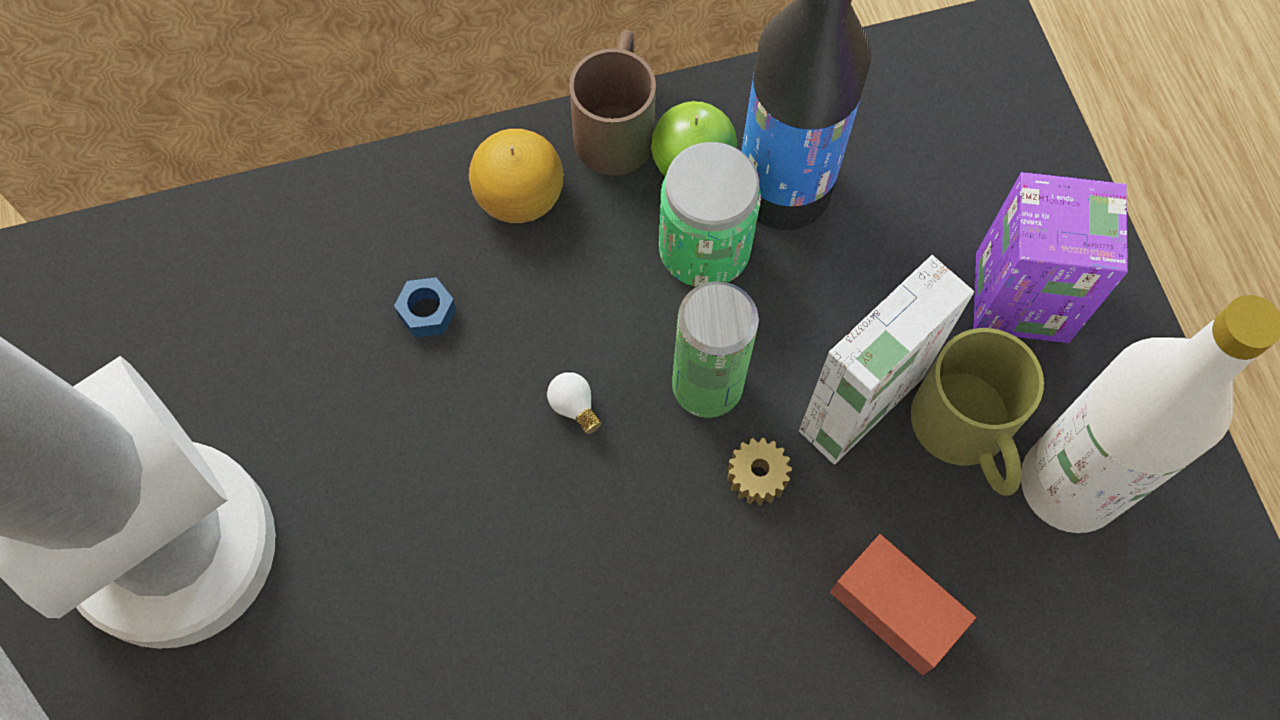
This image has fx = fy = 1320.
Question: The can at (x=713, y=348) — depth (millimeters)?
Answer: 858mm, roughly.

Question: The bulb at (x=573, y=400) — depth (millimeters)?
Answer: 955mm, roughly.

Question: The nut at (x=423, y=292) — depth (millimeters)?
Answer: 1004mm, roughly.

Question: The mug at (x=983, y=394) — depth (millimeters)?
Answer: 985mm, roughly.

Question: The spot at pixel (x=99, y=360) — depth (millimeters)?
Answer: 994mm, roughly.

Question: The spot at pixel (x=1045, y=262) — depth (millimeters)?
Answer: 888mm, roughly.

